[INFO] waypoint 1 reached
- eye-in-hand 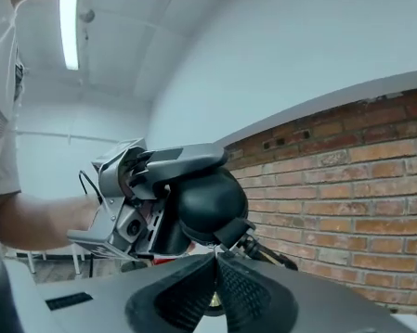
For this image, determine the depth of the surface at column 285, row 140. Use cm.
Around 56.8 centimetres

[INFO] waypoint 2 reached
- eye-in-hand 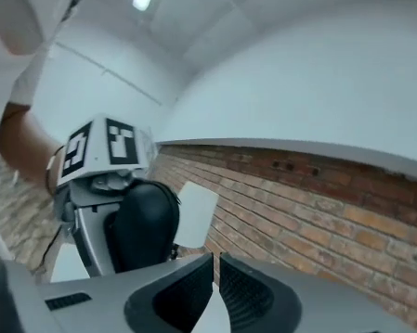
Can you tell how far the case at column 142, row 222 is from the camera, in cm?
Around 11.7 centimetres

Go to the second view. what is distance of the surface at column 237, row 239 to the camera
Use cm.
Around 59.8 centimetres

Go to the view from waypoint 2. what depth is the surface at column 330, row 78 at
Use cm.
Around 44.6 centimetres

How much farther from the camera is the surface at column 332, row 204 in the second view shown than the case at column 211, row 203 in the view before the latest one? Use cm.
26.0 centimetres

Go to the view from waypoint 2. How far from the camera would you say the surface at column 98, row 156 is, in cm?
Around 11.6 centimetres

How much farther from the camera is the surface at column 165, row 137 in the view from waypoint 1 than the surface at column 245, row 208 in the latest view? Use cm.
93.3 centimetres

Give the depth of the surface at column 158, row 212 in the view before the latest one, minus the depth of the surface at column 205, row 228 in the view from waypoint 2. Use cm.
-23.9 centimetres

